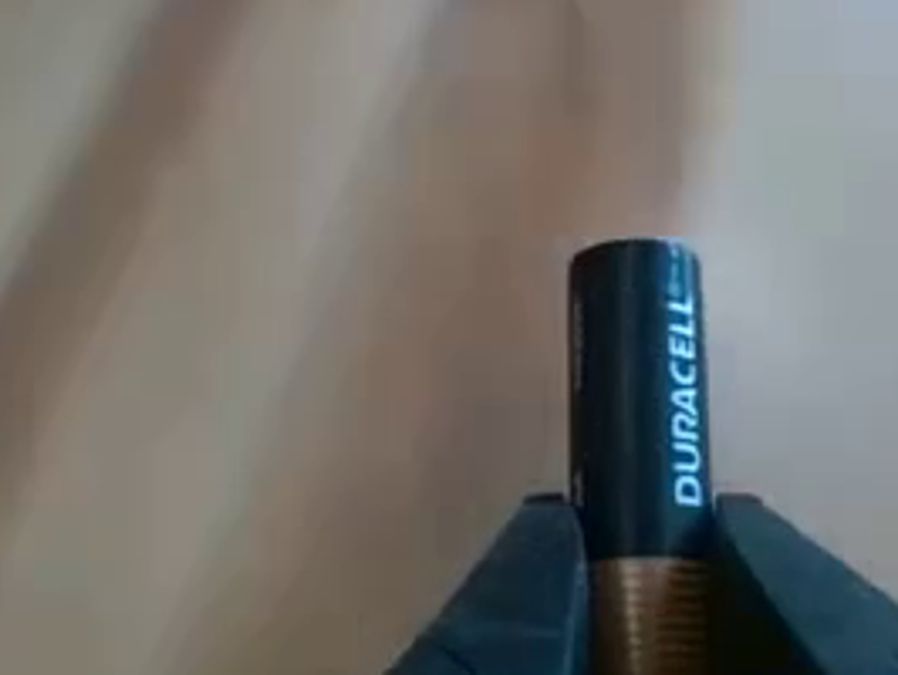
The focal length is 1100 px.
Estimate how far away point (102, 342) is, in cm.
12.5
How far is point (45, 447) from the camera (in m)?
0.120
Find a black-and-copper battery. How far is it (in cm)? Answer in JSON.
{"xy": [643, 464], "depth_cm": 10.0}
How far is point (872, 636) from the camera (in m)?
0.075
